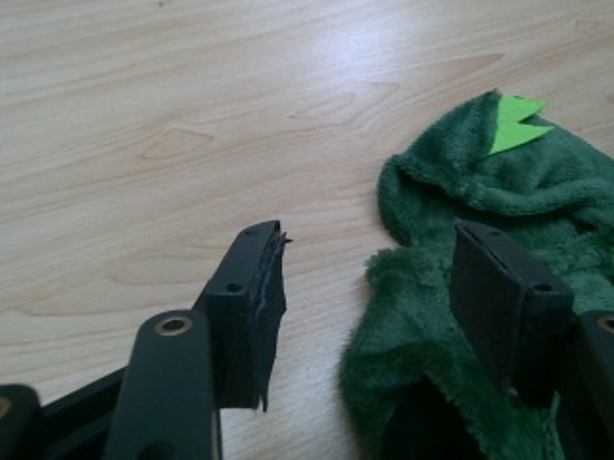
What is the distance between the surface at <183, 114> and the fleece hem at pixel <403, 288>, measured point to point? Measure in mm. 130 mm
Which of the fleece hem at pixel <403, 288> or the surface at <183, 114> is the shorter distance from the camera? the fleece hem at pixel <403, 288>
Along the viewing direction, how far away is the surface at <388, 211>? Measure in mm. 167 mm
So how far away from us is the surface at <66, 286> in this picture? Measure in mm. 151 mm
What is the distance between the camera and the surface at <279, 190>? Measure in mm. 177 mm
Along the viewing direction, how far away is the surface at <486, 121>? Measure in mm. 177 mm
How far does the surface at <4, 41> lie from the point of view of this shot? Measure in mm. 214 mm
